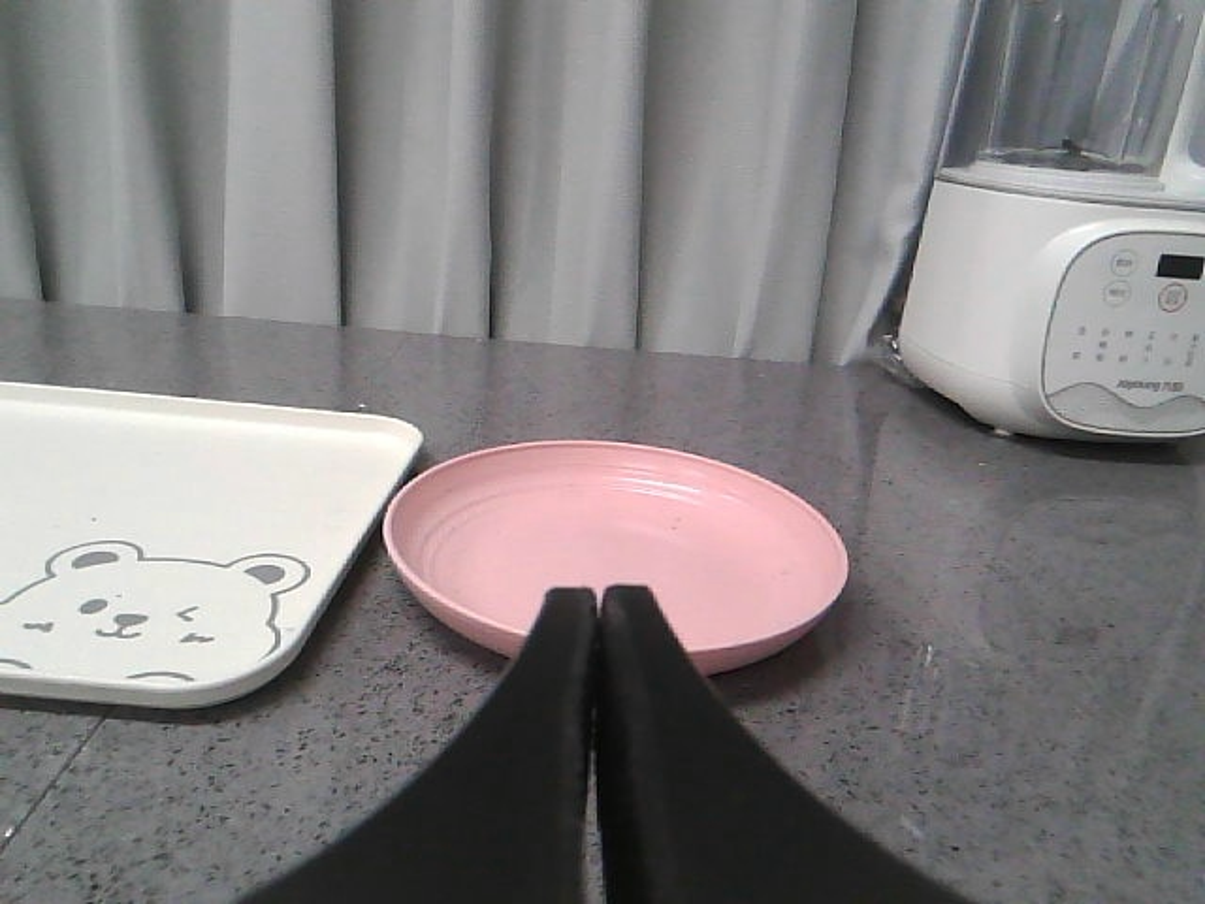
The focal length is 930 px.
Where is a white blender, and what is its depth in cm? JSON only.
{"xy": [1057, 302], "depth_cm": 58.9}
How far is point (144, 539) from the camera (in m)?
0.409
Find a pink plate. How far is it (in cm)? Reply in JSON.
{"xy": [742, 564], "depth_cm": 42.4}
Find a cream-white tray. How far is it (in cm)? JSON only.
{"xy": [181, 535], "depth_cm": 41.4}
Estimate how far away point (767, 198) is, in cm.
77.3
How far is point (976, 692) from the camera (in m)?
0.360
